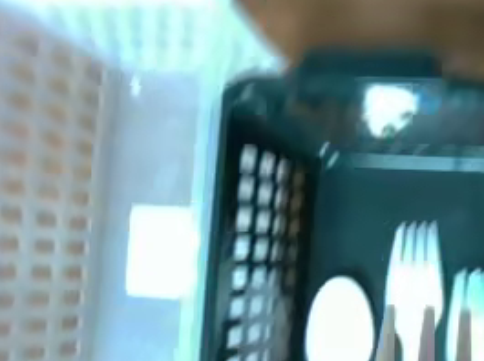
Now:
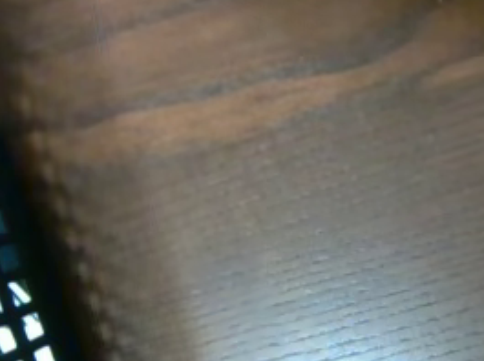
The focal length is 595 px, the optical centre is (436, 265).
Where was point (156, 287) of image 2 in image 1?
out of view
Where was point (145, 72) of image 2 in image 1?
out of view
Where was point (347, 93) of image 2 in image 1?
out of view
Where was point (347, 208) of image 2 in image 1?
out of view
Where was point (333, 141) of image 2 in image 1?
out of view
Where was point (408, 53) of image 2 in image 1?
out of view
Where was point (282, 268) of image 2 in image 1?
out of view
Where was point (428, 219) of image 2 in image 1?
out of view
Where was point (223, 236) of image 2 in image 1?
out of view
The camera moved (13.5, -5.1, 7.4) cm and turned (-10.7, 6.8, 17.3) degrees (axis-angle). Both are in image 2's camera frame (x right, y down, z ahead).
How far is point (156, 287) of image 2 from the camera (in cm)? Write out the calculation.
Same point in image 1: out of view, so can't triangulate
Estimated depth ≈ 22.1 cm
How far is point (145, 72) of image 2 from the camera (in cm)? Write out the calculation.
Same point in image 1: out of view, so can't triangulate
Estimated depth ≈ 20.7 cm
